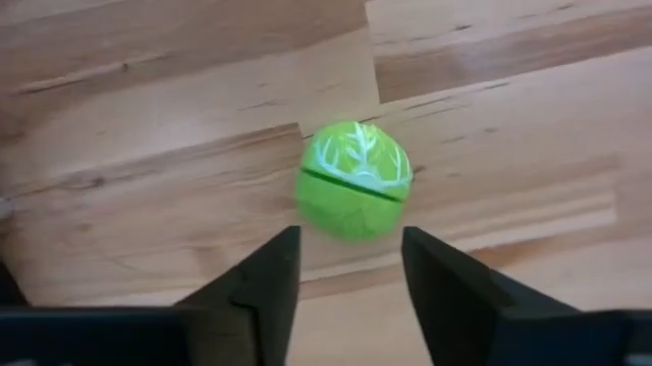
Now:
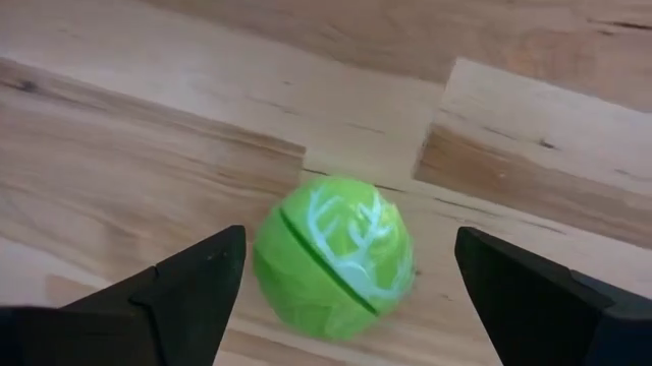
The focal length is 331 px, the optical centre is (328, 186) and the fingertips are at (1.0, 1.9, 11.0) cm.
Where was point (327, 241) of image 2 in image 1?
[338, 167]
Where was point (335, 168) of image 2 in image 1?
[324, 125]
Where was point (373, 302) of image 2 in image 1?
[388, 192]
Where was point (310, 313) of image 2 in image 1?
[352, 218]
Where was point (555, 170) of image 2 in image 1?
[479, 41]
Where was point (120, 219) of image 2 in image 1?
[201, 240]
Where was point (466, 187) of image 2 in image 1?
[422, 89]
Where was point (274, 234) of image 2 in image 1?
[303, 182]
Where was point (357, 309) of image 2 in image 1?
[381, 203]
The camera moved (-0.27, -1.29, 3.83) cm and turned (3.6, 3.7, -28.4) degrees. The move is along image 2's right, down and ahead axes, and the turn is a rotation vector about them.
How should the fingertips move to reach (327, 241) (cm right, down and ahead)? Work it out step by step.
In image 1: (338, 167)
Lens distortion: small
Corrected for the turn = (338, 167) rotated by (-3.6, -3.7, 28.4) degrees = (320, 189)
Disparity in y = 189 - 241 = -52 px
Pixels from centre = 189 - 186 = 3 px
Depth = (focal length * move down - pixels from centre * move ahead) / disparity = (331 * (-1.29) - 3 * 3.83) / (-52) = (-426.99 - 11.49) / (-52) = -438.48 / (-52) = 8.4 cm
Right of the camera = (x - centre x) * depth / focal length = (327 - 328) * 8.4 / 331 = 0.0 cm
Down from the camera = (y - centre y) * depth / focal length = (241 - 186) * 8.4 / 331 = 1.4 cm
From the fingertips = (right, down, depth) - fingertips = (0.0, 1.4, 8.4) - (1.0, 1.9, 11.0) = (-1.0, -0.5, -2.6) cm
Between the fingers? maybe
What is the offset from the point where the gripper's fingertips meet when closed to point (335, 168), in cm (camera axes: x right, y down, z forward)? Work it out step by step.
In image 1: (324, 125)
Lens distortion: small
Corrected for the turn = (324, 125) rotated by (-3.6, -3.7, 28.4) degrees = (328, 146)
Disparity in y = 146 - 168 = -22 px
Pixels from centre = 146 - 186 = -40 px
Depth = (focal length * move down - pixels from centre * move ahead) / disparity = (331 * (-1.29) - (-40) * 3.83) / (-22) = (-426.99 - (-153.2)) / (-22) = -273.79 / (-22) = 12.4 cm
Right of the camera = (x - centre x) * depth / focal length = (335 - 328) * 12.4 / 331 = 0.3 cm
Down from the camera = (y - centre y) * depth / focal length = (168 - 186) * 12.4 / 331 = -0.7 cm
From the fingertips = (right, down, depth) - fingertips = (0.3, -0.7, 12.4) - (1.0, 1.9, 11.0) = (-0.7, -2.6, 1.4) cm
Between the fingers? no
